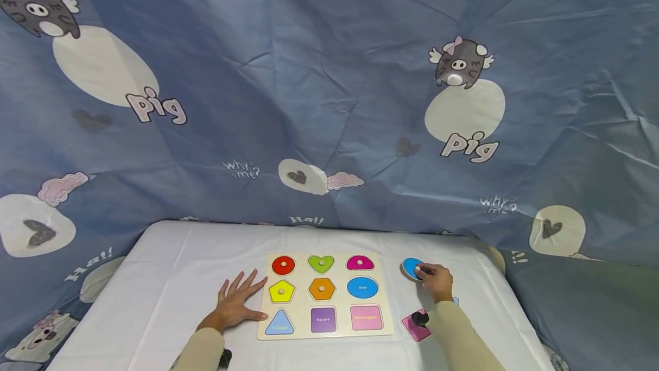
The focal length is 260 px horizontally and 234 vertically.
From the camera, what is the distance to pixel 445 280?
0.594 metres

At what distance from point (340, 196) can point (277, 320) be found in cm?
33.5

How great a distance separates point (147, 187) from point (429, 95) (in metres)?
0.664

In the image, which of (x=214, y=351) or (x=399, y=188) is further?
(x=399, y=188)

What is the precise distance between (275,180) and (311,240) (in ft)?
0.787

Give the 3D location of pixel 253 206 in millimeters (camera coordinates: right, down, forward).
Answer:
(-206, 62, 708)

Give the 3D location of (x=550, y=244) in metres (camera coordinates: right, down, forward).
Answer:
(0.472, 0.141, 0.549)

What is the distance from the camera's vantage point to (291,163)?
0.566 m

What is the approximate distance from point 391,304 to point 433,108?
1.626 feet

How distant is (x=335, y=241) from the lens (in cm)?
74.9

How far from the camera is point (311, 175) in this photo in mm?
577

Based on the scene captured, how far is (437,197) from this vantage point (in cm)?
61.5

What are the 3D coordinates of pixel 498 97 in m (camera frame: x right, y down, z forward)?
(0.287, -0.166, 0.438)

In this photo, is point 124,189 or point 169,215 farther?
point 169,215

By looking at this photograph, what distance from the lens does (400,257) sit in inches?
28.74

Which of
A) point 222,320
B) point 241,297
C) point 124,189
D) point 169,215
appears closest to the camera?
point 222,320

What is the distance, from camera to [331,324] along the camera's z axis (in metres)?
0.576

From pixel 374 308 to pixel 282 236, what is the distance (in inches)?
12.63

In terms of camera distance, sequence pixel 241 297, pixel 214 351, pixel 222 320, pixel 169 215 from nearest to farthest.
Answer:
pixel 214 351, pixel 222 320, pixel 241 297, pixel 169 215

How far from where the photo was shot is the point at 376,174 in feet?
1.886

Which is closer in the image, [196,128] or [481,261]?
[196,128]

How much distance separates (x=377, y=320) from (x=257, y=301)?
27.6 centimetres

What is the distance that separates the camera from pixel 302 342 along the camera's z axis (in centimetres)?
54.1
